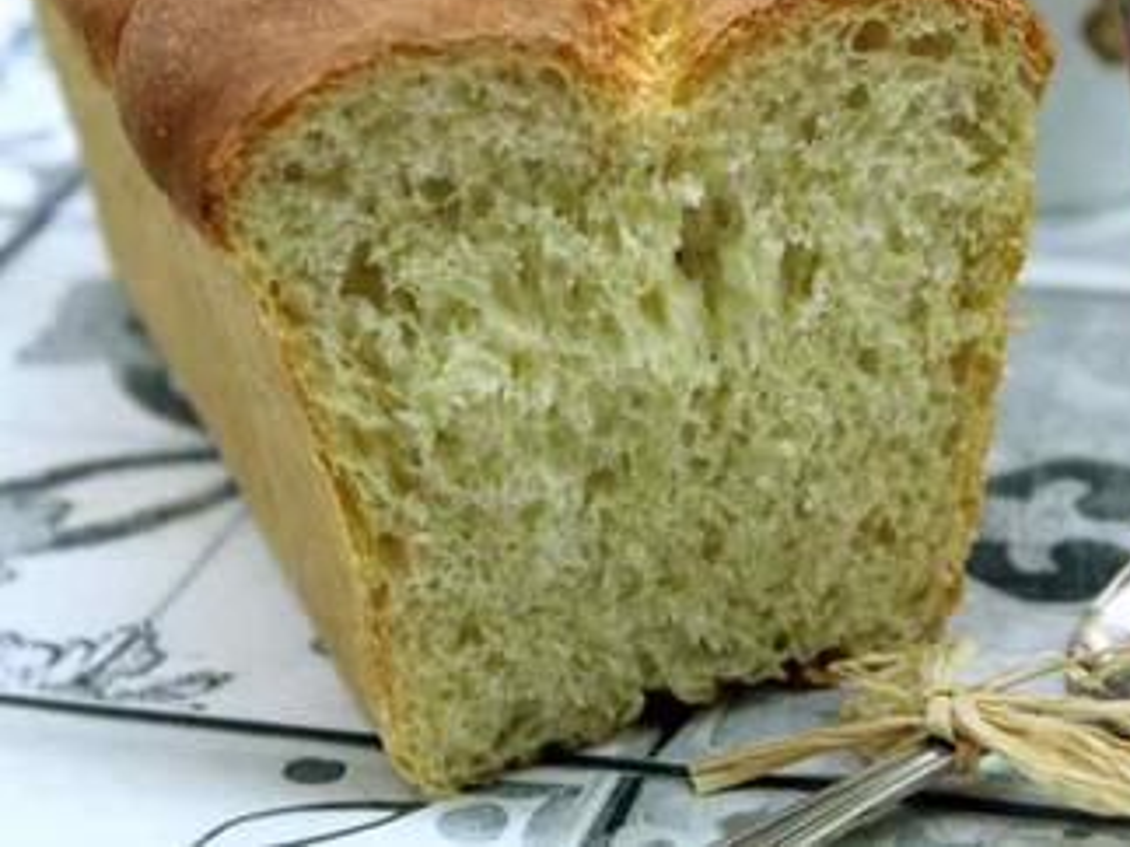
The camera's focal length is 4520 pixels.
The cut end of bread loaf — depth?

0.551 m

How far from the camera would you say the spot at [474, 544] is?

0.557 m

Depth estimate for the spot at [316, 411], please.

0.540 m

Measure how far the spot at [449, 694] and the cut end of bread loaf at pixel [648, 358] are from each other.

0.051 m

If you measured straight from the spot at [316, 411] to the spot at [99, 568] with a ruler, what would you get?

0.084 m

